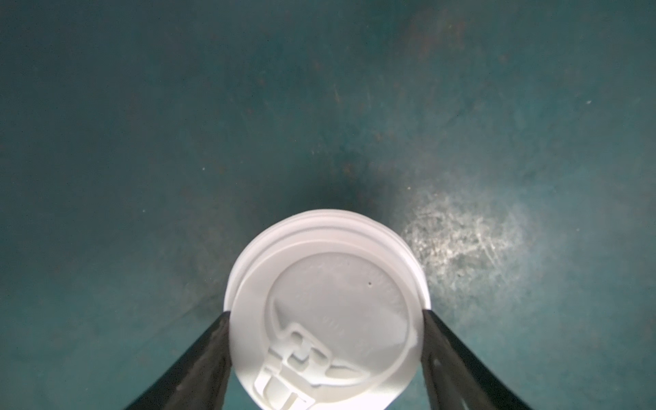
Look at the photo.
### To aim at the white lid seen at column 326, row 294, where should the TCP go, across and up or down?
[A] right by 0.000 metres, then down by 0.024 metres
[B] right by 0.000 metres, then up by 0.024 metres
[B]

